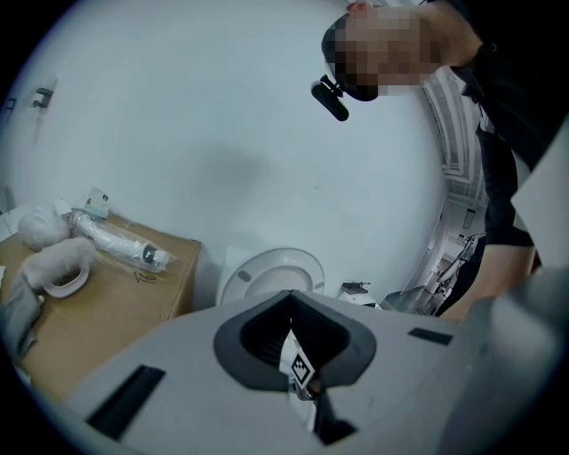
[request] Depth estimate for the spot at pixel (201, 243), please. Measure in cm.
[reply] Approx. 48.0 cm.
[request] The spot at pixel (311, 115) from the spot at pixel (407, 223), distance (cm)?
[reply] Approx. 134.6 cm.
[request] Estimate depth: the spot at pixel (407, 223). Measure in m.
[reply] Approx. 1.081 m.
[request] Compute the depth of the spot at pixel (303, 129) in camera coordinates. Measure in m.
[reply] Approx. 0.483 m.
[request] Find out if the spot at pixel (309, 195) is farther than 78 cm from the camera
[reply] Nope.
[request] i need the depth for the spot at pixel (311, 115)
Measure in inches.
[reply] Approx. 18.6 in.
